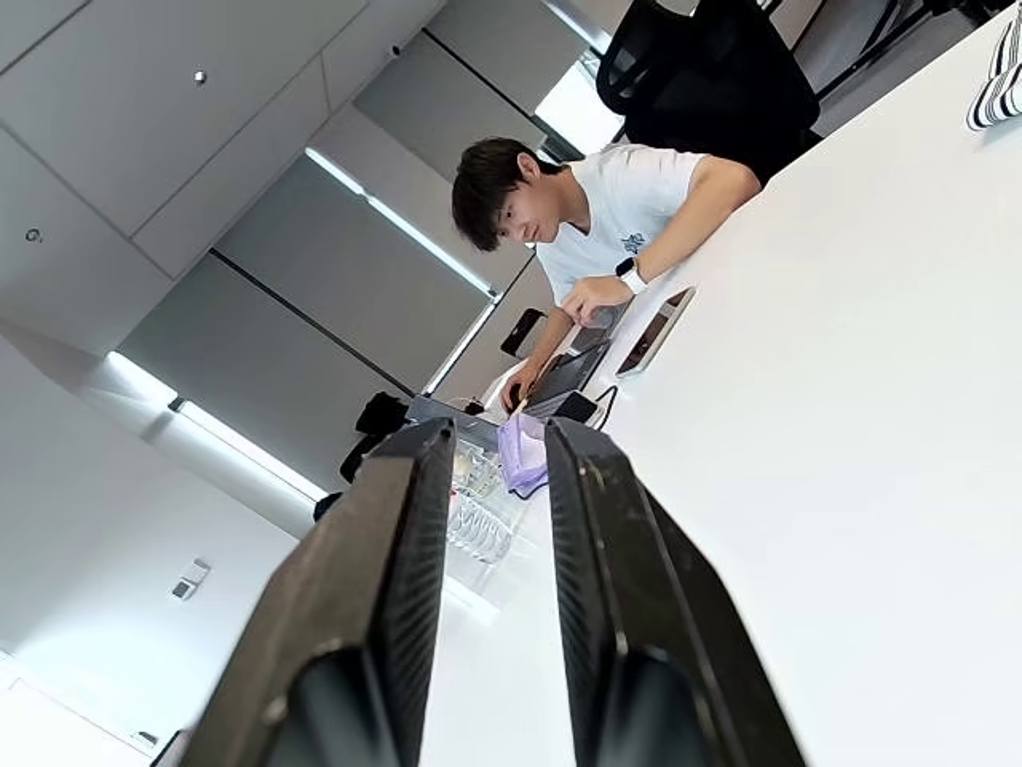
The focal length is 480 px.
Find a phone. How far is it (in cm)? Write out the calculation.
Location: (647, 344)
Endpoints: (627, 375), (685, 289)
Size in the image = √((685 − 627)² + (375 − 289)²) = 104 px
Physical size ≈ 16.9 cm
Distance from the camera = focal length × physical size / size in the image = 480 × 16.9 / 104 = 78.0 cm
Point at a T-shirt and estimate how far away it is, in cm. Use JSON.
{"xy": [636, 184], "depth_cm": 95.8}
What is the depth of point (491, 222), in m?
1.01
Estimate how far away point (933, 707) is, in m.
0.18
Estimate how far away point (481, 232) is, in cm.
102.9
